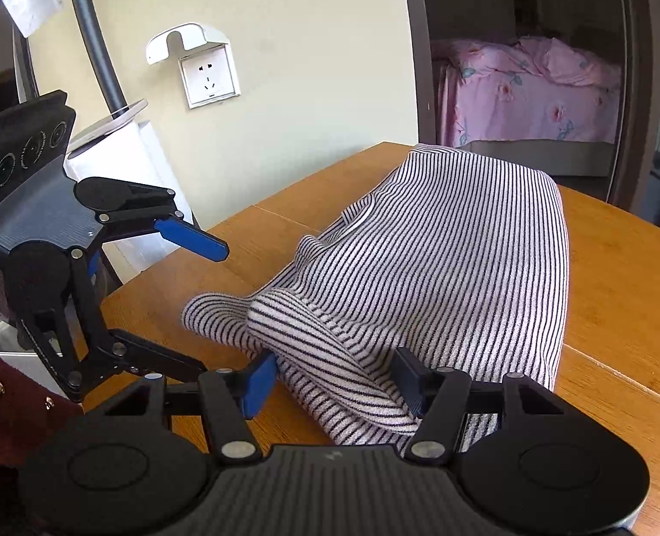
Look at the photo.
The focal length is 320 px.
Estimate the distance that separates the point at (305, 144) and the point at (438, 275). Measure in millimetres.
455 millimeters
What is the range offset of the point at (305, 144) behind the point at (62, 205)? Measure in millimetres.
407 millimeters
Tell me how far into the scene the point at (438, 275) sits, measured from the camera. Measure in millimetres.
177 millimeters
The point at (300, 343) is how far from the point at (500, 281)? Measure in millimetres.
110 millimeters
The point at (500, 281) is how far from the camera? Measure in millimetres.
157 millimeters
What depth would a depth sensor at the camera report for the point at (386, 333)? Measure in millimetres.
153 millimeters
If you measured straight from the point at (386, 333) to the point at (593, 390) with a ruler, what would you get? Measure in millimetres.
143 millimeters
